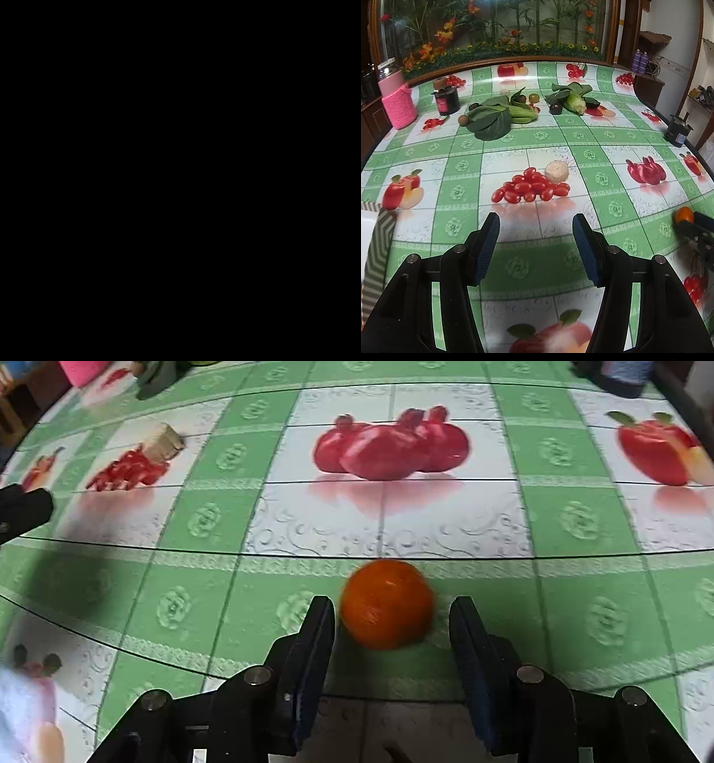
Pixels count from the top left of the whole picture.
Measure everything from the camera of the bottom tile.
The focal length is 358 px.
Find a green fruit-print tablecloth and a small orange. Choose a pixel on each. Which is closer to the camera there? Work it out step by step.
Green fruit-print tablecloth: at (441, 384), depth: about 23.7 cm
Small orange: at (386, 604), depth: about 11.5 cm
Compare the depths: 11.5 < 23.7
Closer to the camera: small orange
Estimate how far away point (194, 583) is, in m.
0.155
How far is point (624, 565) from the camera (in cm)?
13.8
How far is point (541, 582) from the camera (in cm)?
13.9
